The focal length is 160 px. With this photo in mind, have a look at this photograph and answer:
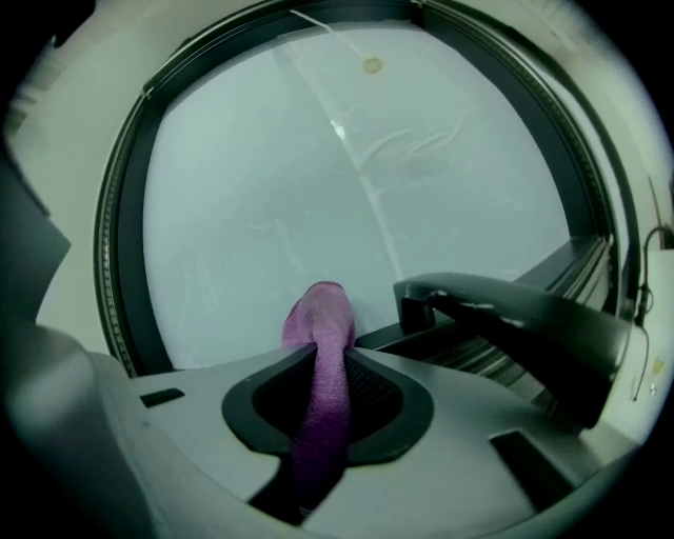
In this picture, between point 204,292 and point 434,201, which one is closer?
point 434,201

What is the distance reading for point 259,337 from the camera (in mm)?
163

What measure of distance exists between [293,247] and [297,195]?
5.6cm

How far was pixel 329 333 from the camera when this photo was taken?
0.107 m

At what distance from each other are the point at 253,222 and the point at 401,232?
15.7cm

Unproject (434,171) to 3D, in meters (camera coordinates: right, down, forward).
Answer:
(0.105, -0.106, 0.142)

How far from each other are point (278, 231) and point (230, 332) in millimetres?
137

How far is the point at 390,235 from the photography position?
0.149 metres

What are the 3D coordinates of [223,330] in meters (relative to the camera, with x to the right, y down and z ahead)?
(-0.143, 0.077, 0.167)

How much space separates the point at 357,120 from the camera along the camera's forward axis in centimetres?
14.6

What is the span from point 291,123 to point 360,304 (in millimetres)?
230

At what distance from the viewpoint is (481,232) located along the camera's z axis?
140 mm

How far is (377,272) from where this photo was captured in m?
0.151

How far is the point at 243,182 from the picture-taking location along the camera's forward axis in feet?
0.525

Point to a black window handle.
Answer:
(506, 316)

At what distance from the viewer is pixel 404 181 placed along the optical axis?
0.478 ft
